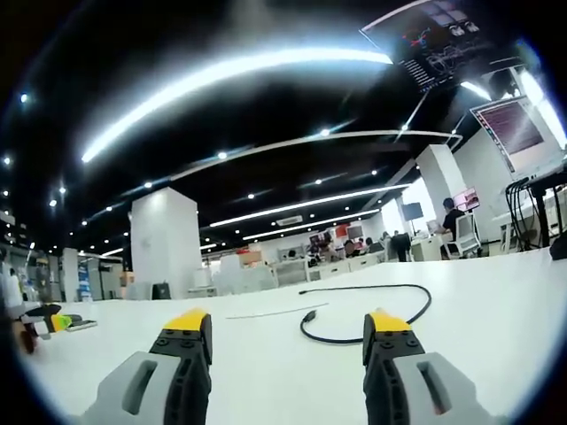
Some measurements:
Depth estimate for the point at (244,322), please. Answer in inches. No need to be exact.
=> Roughly 17 in.
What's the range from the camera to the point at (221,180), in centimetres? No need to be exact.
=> Roughly 389 cm.
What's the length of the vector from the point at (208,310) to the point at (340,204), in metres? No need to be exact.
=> Roughly 5.38 m.
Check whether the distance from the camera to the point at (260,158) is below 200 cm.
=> No.
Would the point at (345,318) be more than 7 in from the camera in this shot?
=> Yes.
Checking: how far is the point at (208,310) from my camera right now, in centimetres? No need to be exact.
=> Roughly 65 cm.
